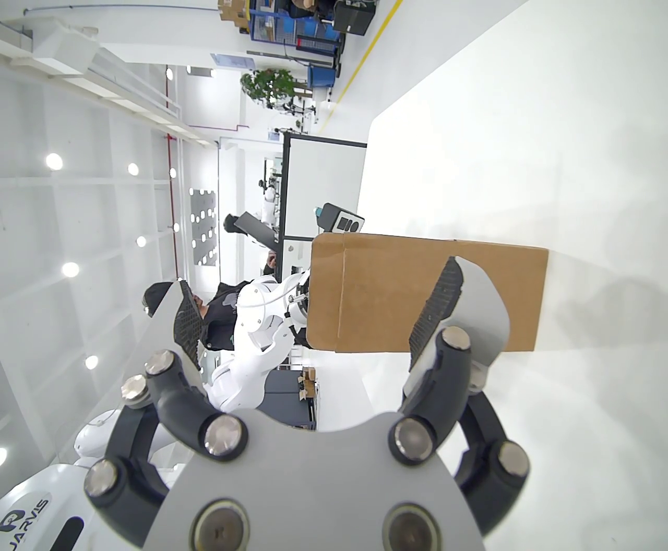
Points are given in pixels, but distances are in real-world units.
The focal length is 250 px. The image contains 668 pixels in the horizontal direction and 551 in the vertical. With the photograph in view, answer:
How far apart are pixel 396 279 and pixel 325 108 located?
567.7 centimetres

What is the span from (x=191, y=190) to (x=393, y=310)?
718.6 cm

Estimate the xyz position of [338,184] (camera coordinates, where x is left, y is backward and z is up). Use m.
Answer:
(-0.058, -0.894, 0.287)

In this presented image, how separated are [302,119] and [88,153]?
4059 mm

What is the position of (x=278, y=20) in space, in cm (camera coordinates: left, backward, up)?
(63.5, -360.1, 373.6)

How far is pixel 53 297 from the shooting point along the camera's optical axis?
3654 mm

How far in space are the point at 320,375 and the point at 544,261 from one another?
4519mm

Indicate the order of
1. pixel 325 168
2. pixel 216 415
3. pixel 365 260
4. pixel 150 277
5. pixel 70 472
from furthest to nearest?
pixel 150 277 > pixel 325 168 > pixel 70 472 > pixel 365 260 > pixel 216 415

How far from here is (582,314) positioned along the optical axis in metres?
0.151

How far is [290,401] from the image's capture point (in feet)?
14.502

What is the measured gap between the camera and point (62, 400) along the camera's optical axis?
3.719 metres

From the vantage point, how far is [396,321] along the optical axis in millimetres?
165

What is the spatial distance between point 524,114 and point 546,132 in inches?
1.31

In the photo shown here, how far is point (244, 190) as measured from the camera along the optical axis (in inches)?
252.06

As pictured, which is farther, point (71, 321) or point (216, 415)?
point (71, 321)

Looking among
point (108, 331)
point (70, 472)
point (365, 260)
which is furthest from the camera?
point (108, 331)

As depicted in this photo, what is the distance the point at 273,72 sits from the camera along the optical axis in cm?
450.2

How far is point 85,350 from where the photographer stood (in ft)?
13.672

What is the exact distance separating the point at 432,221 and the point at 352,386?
278.7cm

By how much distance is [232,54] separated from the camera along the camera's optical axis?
12.974 ft

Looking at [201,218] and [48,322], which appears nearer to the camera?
[48,322]

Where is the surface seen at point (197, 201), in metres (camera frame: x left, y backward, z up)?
(3.149, -6.295, 1.601)

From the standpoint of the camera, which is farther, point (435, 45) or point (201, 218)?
point (201, 218)
